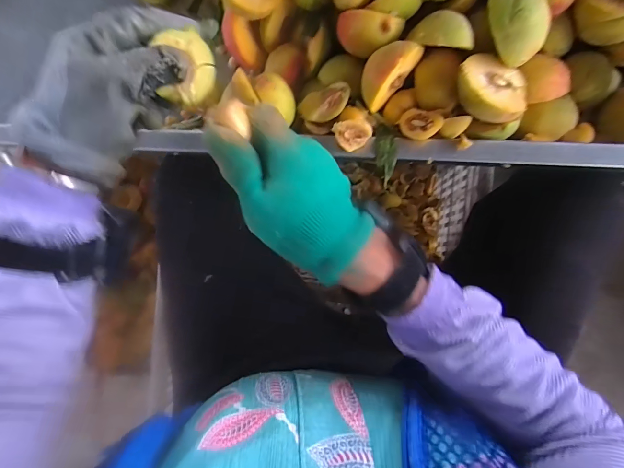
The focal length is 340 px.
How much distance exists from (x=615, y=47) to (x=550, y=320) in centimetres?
27.0

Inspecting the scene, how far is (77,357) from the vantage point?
10.22 inches

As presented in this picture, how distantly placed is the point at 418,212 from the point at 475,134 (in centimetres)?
36.7

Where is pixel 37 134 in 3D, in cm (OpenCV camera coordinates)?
(-17.9, -6.5, 22.0)

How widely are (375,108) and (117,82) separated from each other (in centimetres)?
21.0

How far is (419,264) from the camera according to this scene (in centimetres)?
22.5

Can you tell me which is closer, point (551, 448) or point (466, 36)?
point (551, 448)

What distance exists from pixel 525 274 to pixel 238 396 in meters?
0.328

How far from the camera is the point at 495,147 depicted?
1.026 ft

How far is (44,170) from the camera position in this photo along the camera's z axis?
0.752 ft

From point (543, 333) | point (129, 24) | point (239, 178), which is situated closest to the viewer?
point (239, 178)

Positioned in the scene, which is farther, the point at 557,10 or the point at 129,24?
the point at 557,10

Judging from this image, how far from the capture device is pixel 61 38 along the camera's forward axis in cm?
23.2

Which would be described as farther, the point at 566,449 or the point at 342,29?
the point at 342,29

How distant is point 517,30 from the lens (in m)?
0.273

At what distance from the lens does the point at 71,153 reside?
228mm

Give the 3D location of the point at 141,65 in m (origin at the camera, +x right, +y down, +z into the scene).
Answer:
(-0.117, -0.116, 0.232)

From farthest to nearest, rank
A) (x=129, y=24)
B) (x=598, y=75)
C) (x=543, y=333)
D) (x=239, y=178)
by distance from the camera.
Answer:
(x=543, y=333) > (x=598, y=75) > (x=129, y=24) > (x=239, y=178)

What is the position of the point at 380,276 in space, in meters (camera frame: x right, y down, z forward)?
(0.043, 0.027, 0.212)

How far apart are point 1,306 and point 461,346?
297 mm

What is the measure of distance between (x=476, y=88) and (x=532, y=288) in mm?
228

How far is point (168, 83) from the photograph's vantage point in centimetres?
26.7

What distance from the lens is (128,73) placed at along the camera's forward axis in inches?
8.86
